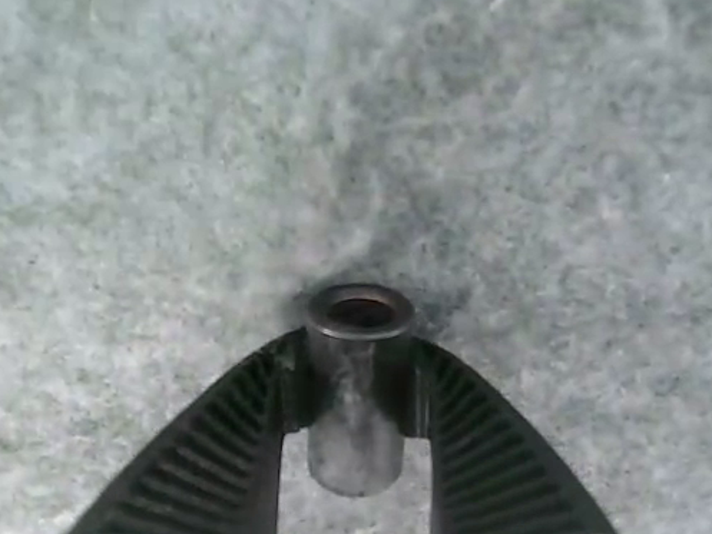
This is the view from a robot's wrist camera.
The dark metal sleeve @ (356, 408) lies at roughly 0.11 metres from the camera.
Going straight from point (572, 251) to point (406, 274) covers 0.03 metres.
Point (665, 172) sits 0.11 metres from the camera.
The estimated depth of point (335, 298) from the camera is 0.12 metres.
